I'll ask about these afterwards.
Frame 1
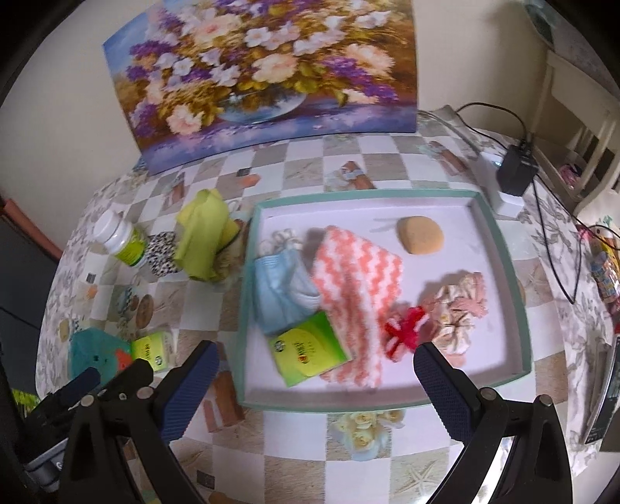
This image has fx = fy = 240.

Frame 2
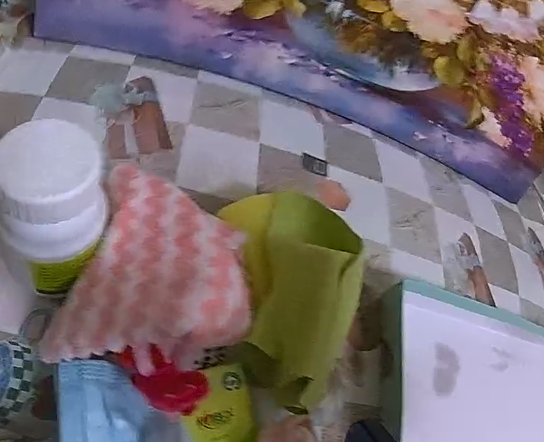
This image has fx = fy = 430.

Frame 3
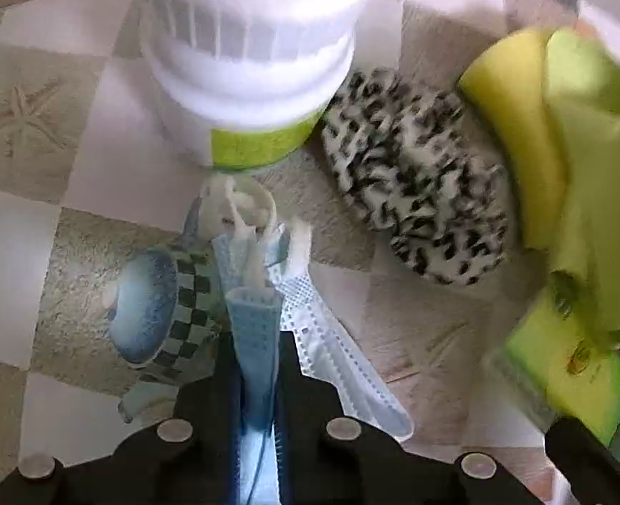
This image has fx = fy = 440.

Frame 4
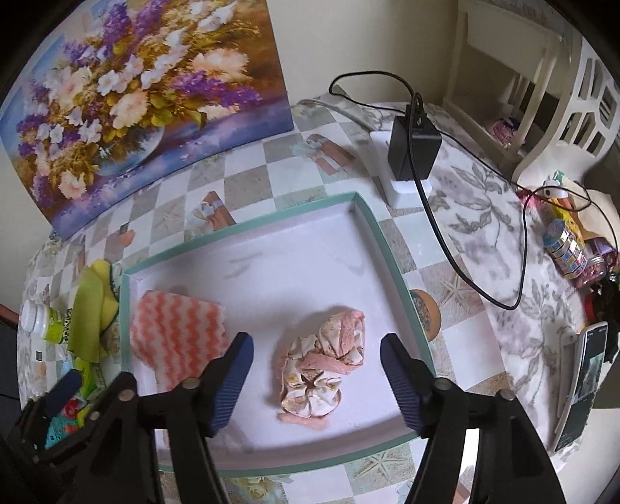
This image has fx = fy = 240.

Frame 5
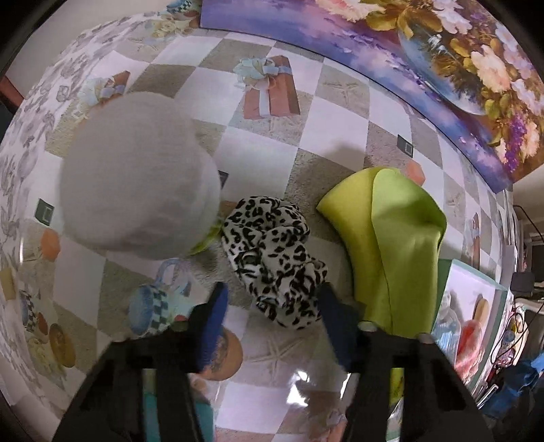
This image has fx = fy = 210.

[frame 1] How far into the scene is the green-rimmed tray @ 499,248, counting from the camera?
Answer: Around 21.9 cm.
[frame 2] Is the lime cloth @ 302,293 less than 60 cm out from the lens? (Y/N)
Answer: Y.
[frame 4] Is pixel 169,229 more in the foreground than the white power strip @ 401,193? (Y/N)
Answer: N.
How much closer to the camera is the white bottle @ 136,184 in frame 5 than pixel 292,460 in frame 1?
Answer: 13.5 cm.
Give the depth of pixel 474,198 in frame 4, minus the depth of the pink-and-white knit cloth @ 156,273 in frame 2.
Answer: 6.5 cm.
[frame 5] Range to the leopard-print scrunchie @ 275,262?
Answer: Around 11.4 cm.
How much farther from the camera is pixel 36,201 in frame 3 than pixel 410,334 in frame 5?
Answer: 4.5 cm.
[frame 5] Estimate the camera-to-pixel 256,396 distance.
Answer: Around 13.9 cm.
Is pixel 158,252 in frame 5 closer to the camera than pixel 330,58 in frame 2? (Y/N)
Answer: Y.
